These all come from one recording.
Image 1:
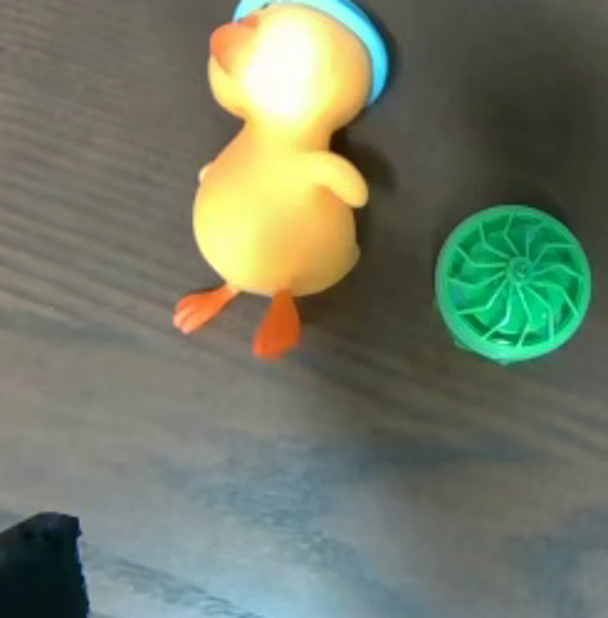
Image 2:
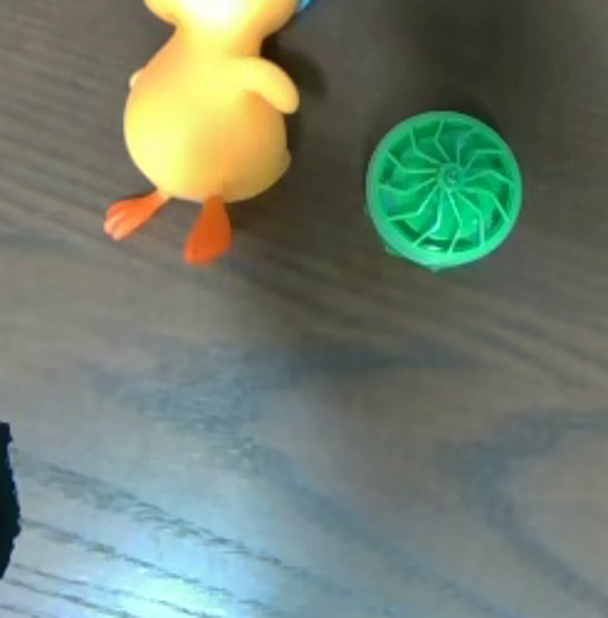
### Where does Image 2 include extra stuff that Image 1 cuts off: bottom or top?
Bottom.

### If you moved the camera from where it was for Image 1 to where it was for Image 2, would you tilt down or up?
Down.

